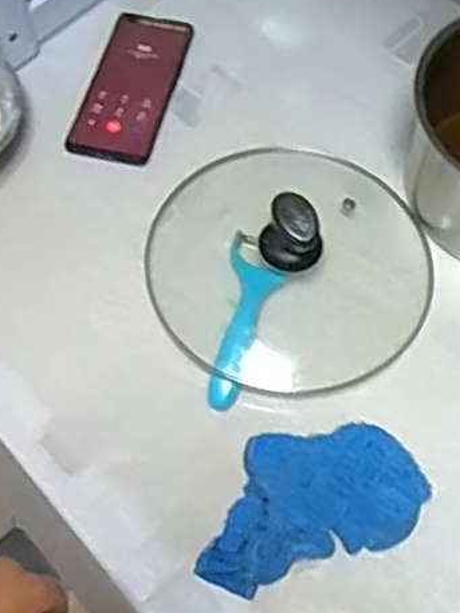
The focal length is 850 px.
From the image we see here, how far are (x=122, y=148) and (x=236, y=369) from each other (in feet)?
0.755

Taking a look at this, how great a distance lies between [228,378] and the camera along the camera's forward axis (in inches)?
25.16

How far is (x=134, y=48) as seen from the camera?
30.19 inches

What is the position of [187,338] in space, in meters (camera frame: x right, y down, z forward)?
(-0.033, 0.024, 0.648)

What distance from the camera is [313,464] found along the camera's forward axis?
1.961 feet

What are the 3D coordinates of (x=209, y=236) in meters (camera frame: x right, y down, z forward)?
(-0.016, -0.057, 0.690)

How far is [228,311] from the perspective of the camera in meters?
0.657

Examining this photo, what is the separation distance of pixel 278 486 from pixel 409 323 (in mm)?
164

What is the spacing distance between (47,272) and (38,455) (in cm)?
15.2

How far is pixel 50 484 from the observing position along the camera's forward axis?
1.979 ft

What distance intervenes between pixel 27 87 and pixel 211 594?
0.455m

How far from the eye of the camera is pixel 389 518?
59.0 cm

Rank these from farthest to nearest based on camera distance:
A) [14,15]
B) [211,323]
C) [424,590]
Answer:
[14,15], [211,323], [424,590]

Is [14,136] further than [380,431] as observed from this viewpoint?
Yes

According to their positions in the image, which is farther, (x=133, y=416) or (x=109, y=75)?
(x=109, y=75)

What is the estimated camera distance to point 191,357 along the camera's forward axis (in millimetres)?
644

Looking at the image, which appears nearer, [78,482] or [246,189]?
[78,482]

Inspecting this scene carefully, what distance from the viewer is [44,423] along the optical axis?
62.6 centimetres

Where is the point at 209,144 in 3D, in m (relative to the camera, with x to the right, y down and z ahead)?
(-0.018, -0.144, 0.741)

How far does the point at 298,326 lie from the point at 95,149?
24.3cm

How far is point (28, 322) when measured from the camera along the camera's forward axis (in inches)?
26.29

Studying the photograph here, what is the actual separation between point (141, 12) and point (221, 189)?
0.713 feet

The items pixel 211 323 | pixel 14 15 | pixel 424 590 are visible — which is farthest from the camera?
pixel 14 15
